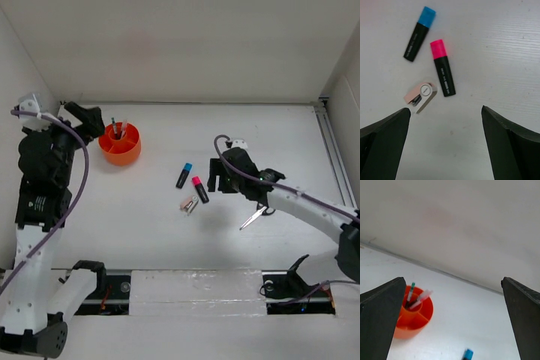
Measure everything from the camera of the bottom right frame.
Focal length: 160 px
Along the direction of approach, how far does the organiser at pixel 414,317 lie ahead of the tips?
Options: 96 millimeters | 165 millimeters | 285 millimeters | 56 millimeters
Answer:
96 millimeters
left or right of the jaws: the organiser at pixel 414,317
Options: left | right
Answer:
left
